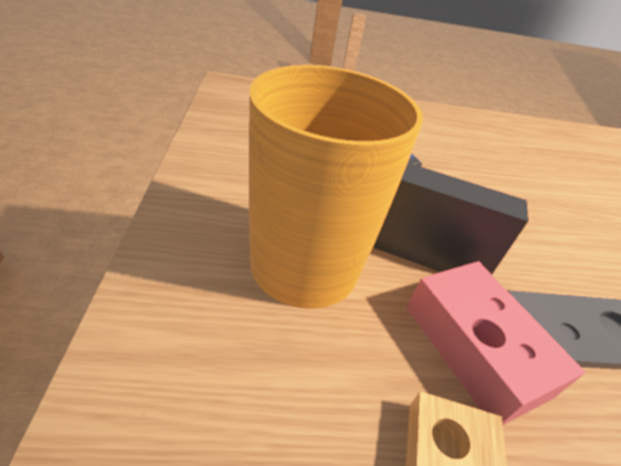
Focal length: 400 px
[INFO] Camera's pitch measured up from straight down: 48°
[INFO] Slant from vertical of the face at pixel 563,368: 90°
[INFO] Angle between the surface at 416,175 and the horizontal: 0°
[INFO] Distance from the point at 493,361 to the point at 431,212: 14.7 cm
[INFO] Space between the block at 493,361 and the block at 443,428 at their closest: 0.6 cm
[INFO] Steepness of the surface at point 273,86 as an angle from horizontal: 89°
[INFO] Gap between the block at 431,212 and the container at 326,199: 0.8 cm
